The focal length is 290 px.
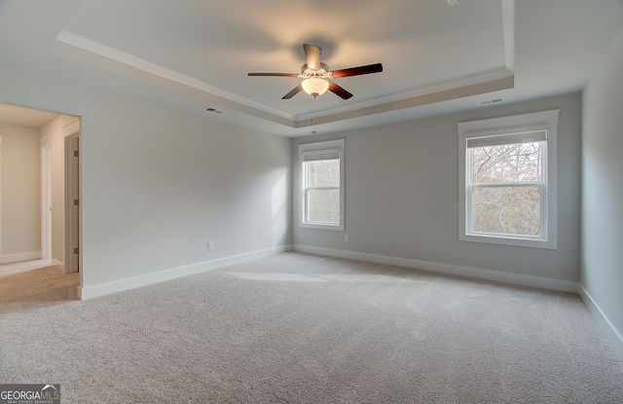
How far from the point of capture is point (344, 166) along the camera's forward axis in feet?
18.2

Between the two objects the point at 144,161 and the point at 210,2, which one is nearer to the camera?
the point at 210,2

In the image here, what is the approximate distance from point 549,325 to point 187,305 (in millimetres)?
3607

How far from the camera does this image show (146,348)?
226cm

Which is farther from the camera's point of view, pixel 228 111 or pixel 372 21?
pixel 228 111

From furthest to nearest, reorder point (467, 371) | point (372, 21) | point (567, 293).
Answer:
point (567, 293) > point (372, 21) > point (467, 371)

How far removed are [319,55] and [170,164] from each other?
104 inches

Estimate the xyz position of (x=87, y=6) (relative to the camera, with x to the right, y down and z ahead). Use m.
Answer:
(-1.74, -1.51, 2.21)

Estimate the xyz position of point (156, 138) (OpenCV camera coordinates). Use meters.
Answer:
(-2.16, -0.88, 3.97)

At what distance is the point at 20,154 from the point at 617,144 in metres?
8.45

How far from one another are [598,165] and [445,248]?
2109 mm

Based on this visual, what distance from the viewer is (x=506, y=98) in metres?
3.71

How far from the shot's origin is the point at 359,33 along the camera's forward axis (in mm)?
2592

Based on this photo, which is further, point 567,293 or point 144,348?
point 567,293

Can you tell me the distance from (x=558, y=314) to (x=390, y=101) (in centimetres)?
325

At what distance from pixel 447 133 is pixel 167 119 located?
13.6ft

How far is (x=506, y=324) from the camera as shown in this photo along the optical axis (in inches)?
105

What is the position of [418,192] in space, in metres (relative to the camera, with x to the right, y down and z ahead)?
(1.75, -0.16, 4.70)

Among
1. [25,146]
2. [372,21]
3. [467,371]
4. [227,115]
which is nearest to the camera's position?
[467,371]

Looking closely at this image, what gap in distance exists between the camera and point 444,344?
2.32m

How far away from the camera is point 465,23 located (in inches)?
96.1

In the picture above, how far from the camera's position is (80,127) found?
3297mm

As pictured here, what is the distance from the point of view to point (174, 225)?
4203 mm
